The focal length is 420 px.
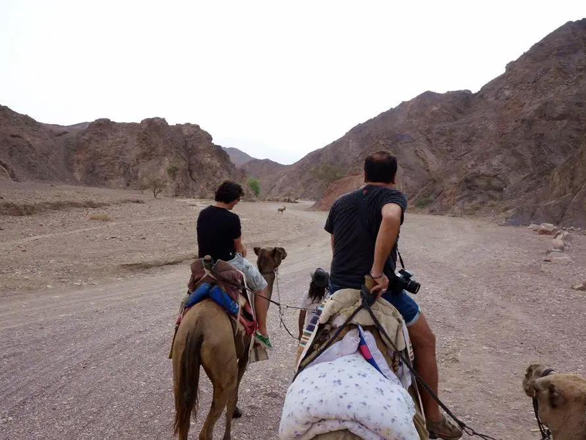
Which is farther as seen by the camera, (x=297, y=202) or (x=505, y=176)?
(x=297, y=202)

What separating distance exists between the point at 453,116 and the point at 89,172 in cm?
5918

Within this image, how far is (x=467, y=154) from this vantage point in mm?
48756

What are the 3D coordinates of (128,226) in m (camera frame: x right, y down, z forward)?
(-7.56, 0.30, 19.24)

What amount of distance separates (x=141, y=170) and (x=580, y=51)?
6021cm

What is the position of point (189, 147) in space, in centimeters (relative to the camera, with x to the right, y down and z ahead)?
(-1868, -1310, 7526)

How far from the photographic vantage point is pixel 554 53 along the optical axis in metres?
45.7

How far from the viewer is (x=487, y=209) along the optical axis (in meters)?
35.9

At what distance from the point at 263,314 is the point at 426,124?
66.9 m

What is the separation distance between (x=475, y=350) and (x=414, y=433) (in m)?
4.59

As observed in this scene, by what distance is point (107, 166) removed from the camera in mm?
67380

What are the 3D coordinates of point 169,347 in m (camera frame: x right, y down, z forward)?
(-1.84, 1.90, 6.23)

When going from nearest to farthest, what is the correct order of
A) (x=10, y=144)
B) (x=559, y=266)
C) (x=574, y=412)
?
1. (x=574, y=412)
2. (x=559, y=266)
3. (x=10, y=144)

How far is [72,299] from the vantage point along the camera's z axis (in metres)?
8.87

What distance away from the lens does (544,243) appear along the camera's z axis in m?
17.3

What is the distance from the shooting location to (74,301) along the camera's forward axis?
870cm

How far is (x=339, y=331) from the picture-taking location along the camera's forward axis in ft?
8.69

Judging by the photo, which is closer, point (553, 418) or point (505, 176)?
point (553, 418)

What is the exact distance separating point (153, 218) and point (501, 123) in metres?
40.2

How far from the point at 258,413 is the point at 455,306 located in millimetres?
5283

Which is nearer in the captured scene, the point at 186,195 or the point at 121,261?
the point at 121,261

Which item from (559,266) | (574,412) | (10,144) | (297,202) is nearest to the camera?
(574,412)

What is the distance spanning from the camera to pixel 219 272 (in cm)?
409
